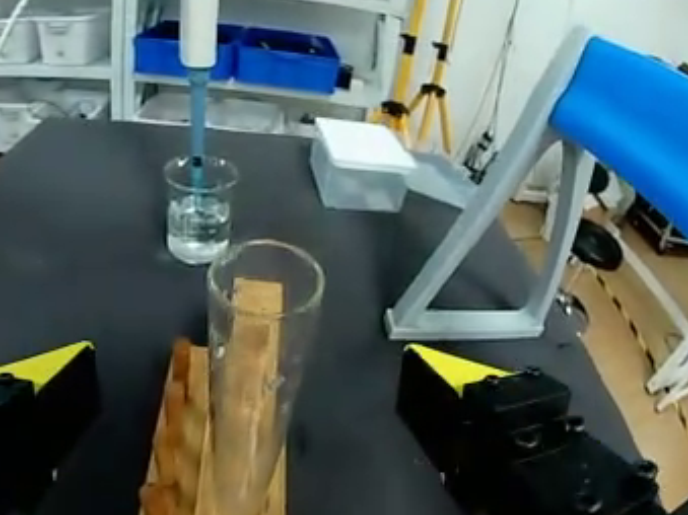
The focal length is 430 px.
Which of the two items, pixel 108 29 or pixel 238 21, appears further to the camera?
pixel 238 21

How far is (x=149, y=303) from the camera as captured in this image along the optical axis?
322mm

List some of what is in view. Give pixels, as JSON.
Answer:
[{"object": "test tube", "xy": [256, 376]}]

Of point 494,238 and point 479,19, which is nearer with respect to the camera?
point 494,238

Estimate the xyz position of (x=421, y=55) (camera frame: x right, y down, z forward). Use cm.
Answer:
(46.4, -107.6, 214.5)

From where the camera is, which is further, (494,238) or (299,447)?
(494,238)

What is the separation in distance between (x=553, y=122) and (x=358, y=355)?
8.75 inches

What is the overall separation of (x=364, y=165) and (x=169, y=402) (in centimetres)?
33.2

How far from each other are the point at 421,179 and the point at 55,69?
1.73m

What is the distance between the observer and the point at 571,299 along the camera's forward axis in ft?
5.91

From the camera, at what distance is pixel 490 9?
2.06m

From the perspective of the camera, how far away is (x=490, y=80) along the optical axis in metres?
2.33

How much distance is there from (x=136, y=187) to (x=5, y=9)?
227.6 centimetres

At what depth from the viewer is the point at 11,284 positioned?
11.25 inches

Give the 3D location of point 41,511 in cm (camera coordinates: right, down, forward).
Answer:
(-15.8, 15.7, 16.8)

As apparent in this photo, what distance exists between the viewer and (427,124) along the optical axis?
1.96 metres

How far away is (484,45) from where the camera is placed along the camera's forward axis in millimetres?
2191

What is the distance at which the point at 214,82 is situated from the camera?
156.7cm
